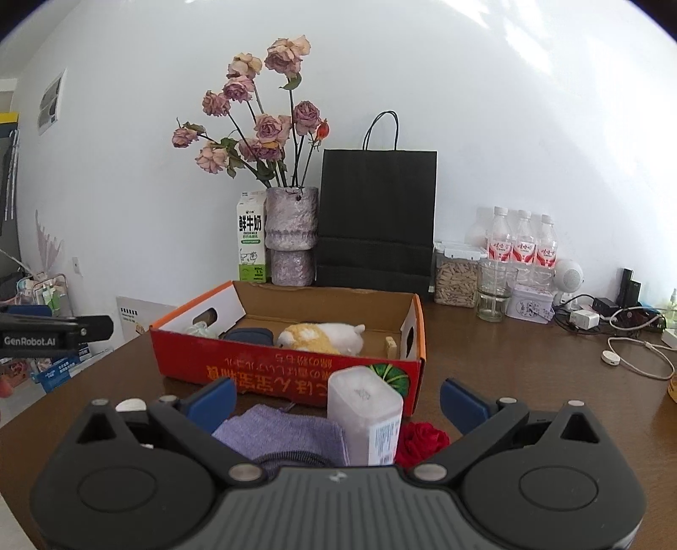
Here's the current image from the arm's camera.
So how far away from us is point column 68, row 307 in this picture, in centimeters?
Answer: about 130.7 cm
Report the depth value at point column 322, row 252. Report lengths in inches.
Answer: about 27.8 in
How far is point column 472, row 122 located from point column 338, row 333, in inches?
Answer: about 23.8 in
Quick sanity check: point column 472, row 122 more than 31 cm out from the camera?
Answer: yep
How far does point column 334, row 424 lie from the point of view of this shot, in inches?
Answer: about 9.4 in
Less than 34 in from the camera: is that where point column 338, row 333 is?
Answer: yep
